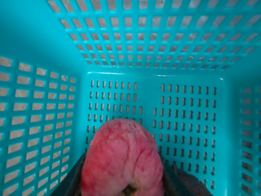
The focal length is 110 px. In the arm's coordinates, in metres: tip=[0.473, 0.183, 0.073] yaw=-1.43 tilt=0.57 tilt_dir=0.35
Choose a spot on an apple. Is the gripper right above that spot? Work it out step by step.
Apple: at (121, 158)
Spot straight below the gripper: (123, 159)
Offset right in the image ≈ 0.003 m
Offset up in the image ≈ 0.013 m
Image right, in the arm's axes = (cos(yaw), sin(yaw)) = (cos(-1.43), sin(-1.43)) = (0.140, -0.990)
Image up, in the arm's axes = (-sin(yaw), cos(yaw)) = (0.990, 0.140)
Move = offset right × image right + offset up × image up = 0.003 × (0.140, -0.990) + 0.013 × (0.990, 0.140) = (0.013, -0.001) m
Target = tip + move = (0.473, 0.183) + (0.013, -0.001) = (0.486, 0.182) m
Length of the move = √(0.013² + (-0.001)²) = 0.013 m
Lined up (within 0.02 m)? 0.013 < 0.02, so yes
